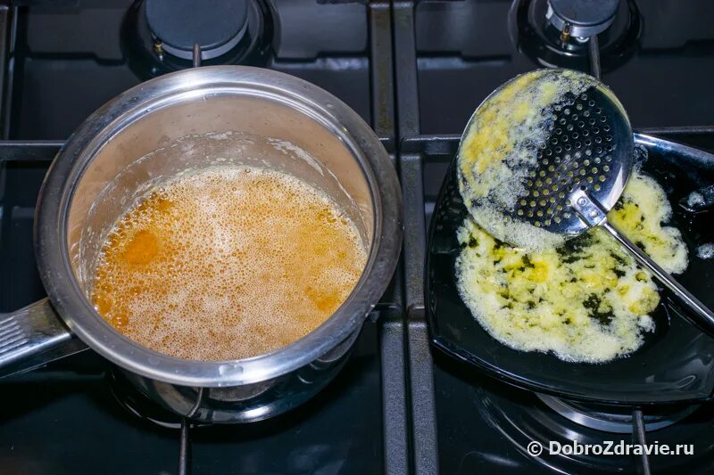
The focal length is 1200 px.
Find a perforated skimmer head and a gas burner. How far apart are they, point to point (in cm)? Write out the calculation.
Perforated skimmer head: pixel (579, 161), depth ≈ 68.5 cm
Gas burner: pixel (615, 415), depth ≈ 66.6 cm
Difference across the image ≈ 14.3 cm
Depth difference = 68.5 − 66.6 = 1.9 cm
Total distance = √(difference across the image² + depth difference²) = √(14.3² + 1.9²) = 14.4 cm
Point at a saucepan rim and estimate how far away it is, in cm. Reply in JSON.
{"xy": [136, 109], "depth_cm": 63.8}
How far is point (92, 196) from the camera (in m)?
0.653
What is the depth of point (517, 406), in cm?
67.1
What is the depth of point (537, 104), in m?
0.689
